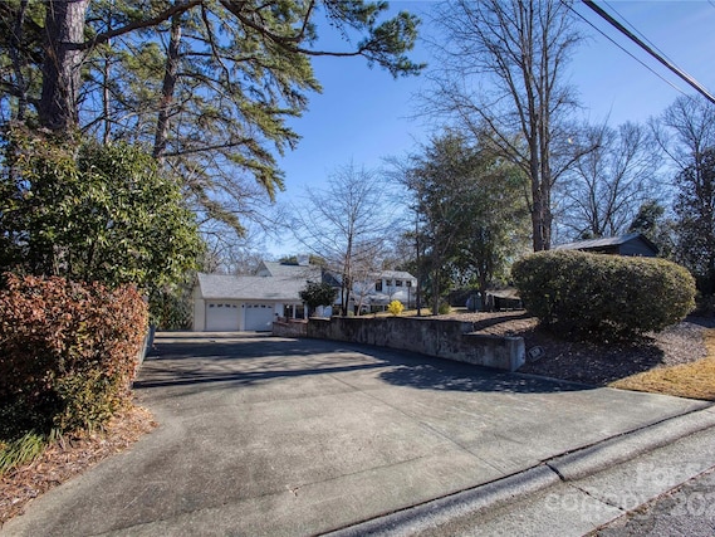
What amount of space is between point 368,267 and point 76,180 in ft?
55.5

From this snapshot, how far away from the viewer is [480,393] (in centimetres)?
553

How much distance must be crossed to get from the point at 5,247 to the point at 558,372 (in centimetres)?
783

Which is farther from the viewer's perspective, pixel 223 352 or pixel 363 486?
pixel 223 352

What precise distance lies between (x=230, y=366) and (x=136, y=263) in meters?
3.33

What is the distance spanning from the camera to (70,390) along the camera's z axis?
3.43m

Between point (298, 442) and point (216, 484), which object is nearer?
point (216, 484)

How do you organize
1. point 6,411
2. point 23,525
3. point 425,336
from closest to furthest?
point 23,525 → point 6,411 → point 425,336

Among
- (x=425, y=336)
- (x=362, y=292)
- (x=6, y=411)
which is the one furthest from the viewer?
(x=362, y=292)

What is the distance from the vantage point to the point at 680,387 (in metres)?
5.32

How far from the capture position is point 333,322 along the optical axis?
15.3 meters

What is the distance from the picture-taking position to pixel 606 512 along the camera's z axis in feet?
8.74

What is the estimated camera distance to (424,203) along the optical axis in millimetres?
17480

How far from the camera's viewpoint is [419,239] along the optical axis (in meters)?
18.1

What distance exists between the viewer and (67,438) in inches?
138

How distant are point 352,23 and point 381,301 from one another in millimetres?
32174

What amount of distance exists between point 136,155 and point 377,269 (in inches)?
665

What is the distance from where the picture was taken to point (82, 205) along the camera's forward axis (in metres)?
4.61

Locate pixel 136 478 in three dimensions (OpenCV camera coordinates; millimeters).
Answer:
(-1686, 1603, 3055)

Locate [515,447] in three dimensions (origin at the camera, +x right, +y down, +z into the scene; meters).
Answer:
(1.45, 1.63, 3.60)

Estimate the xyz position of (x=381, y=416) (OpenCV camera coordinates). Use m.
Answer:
(0.28, 1.69, 4.50)

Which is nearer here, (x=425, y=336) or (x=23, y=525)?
(x=23, y=525)

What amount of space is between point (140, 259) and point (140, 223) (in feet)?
1.74
